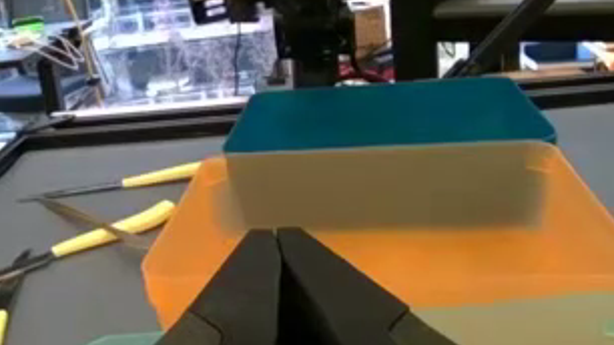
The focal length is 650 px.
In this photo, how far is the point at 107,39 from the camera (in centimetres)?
339.8

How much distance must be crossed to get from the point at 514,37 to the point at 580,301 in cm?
50.0

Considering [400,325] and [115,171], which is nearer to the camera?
[400,325]

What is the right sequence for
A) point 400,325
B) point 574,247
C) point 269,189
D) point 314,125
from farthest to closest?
point 314,125 → point 269,189 → point 574,247 → point 400,325

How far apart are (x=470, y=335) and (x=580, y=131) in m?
0.445

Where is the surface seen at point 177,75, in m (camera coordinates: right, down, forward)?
(-0.721, -0.538, 3.504)

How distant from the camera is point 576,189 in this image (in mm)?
419

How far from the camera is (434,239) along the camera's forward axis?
495 mm

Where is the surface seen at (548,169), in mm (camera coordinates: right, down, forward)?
(161, -3, 469)

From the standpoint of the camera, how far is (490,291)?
330 millimetres

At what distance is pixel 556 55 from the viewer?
997mm

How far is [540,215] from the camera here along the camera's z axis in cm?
48.2

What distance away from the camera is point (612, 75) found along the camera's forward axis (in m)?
0.799

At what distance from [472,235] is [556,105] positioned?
334 millimetres

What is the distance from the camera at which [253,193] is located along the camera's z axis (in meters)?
0.509

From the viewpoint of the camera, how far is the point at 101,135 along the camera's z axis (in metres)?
0.772

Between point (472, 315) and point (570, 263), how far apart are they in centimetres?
15.7

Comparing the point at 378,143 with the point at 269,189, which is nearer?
the point at 269,189

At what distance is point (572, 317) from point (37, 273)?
1.223ft

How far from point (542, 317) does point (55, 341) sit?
28.4cm

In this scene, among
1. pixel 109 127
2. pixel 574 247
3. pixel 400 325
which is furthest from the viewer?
pixel 109 127

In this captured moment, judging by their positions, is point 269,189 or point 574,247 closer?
point 574,247

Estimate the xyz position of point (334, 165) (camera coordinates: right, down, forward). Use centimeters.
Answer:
(1.8, -0.6, 49.5)
